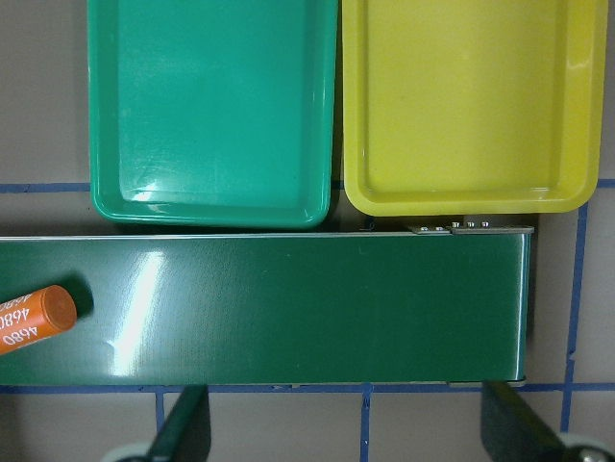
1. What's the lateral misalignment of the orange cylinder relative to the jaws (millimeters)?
Left: 263 millimetres.
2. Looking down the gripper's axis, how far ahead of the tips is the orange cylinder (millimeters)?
249 millimetres.
